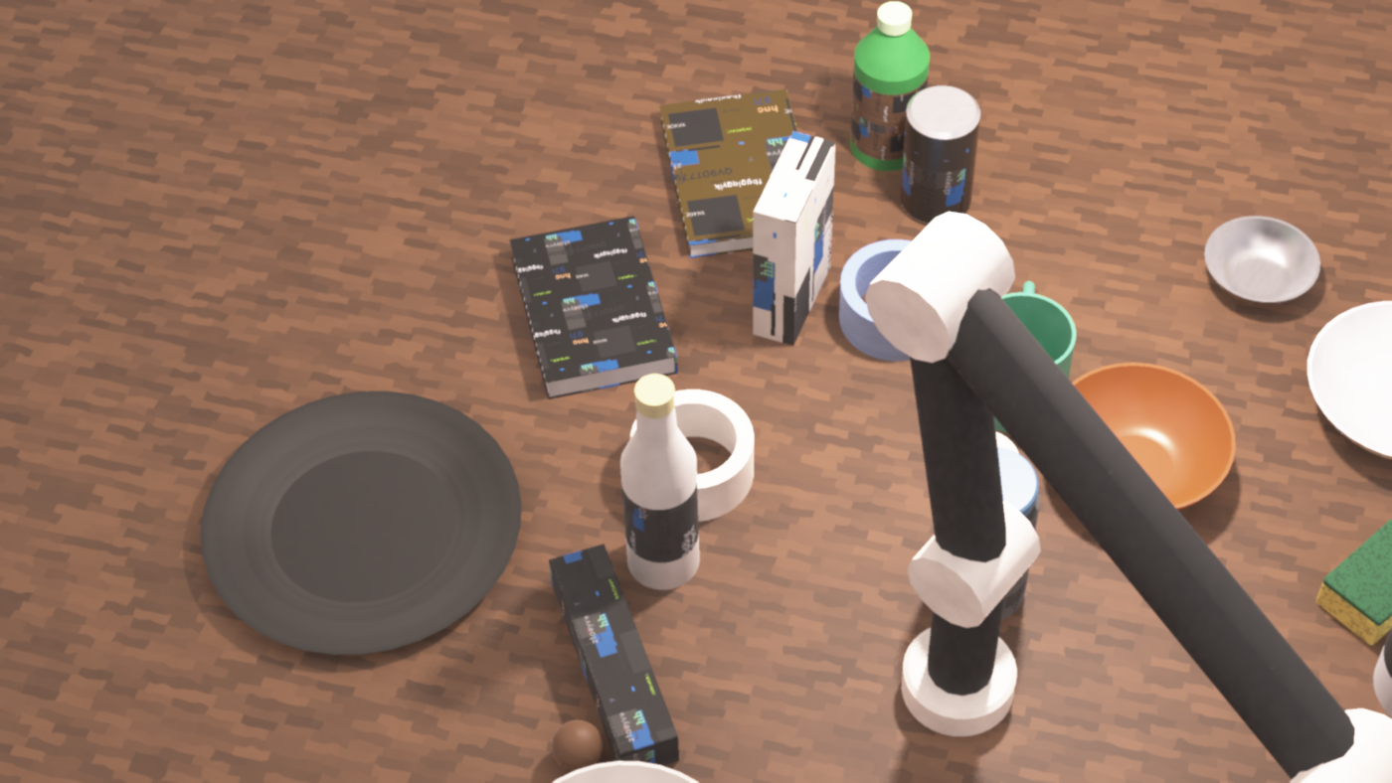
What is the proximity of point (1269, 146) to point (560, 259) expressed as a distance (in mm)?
683

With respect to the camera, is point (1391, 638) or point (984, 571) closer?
point (984, 571)

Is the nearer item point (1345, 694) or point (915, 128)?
point (1345, 694)

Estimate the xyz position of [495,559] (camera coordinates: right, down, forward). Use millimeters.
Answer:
(-166, 139, 1991)

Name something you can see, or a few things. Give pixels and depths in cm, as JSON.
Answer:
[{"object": "bottle", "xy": [886, 87], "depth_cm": 218.4}, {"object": "ball", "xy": [577, 745], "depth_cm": 185.6}]

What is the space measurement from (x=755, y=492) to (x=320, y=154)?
57.2 centimetres

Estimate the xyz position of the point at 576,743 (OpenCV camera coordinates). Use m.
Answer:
(-0.092, 0.272, 1.856)

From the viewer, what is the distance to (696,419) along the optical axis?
6.771ft

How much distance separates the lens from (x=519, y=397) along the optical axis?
211.2cm

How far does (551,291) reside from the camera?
2.15 m

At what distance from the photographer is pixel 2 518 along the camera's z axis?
2044 mm

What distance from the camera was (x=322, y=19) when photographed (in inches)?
94.93

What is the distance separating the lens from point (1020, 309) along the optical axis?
207.3 cm

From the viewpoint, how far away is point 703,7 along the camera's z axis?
2.41 meters

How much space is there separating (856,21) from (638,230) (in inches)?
14.32

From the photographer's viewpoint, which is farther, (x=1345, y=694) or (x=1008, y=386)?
(x=1345, y=694)

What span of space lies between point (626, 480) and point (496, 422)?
9.65 inches

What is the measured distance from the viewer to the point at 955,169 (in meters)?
2.17
